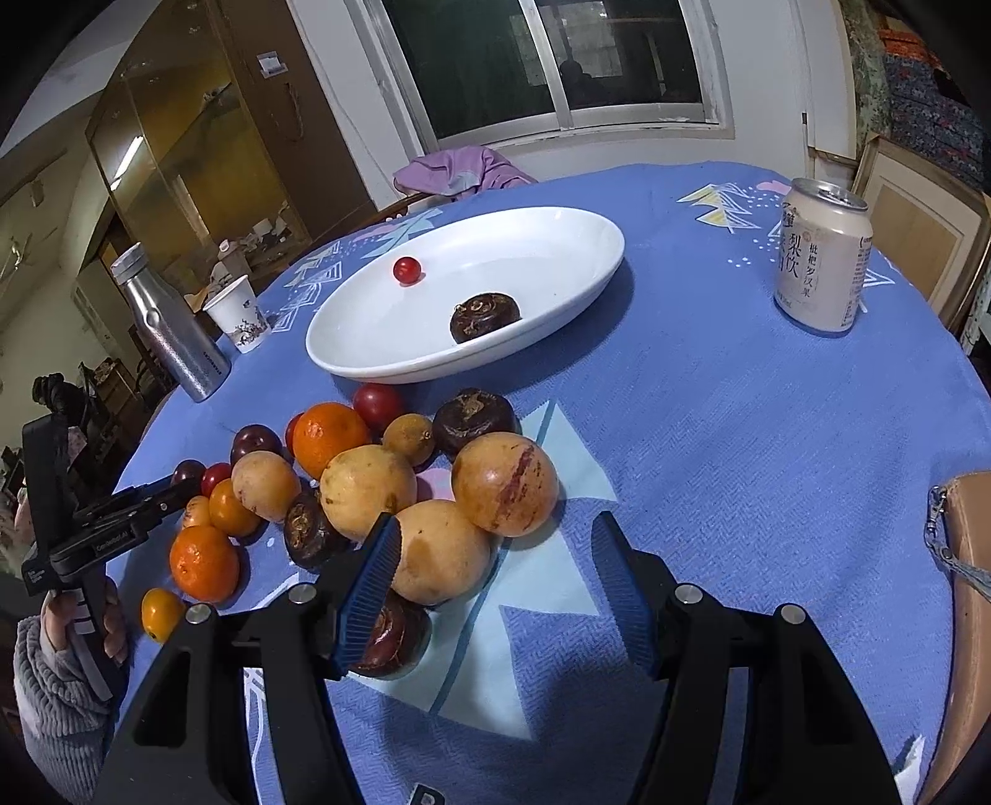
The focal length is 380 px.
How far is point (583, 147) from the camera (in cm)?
102.8
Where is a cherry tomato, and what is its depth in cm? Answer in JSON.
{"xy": [407, 269], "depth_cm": 33.6}
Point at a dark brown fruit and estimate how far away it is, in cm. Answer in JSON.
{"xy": [476, 412], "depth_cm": 18.7}
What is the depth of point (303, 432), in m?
0.186
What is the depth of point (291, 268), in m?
0.609
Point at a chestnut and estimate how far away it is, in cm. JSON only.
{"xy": [401, 633], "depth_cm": 12.6}
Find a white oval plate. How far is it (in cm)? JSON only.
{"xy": [379, 330], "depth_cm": 30.2}
